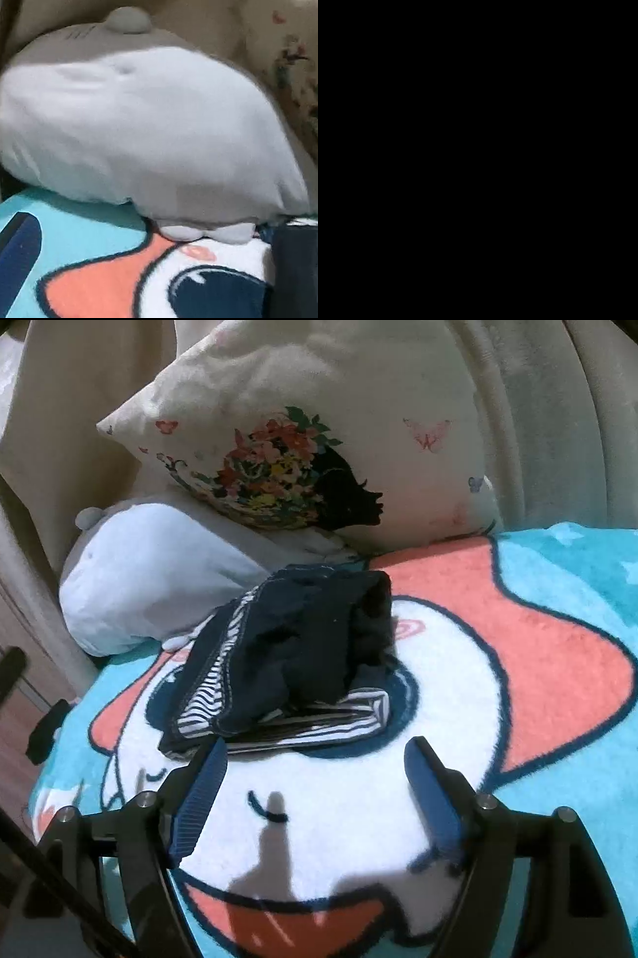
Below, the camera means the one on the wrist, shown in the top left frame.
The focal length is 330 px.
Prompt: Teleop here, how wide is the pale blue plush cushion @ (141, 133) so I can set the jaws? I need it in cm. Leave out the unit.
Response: 18.8

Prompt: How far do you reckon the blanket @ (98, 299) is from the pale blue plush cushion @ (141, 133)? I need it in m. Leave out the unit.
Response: 0.155

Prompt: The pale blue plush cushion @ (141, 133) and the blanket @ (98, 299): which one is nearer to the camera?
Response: blanket

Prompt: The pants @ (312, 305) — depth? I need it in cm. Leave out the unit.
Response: 19.3

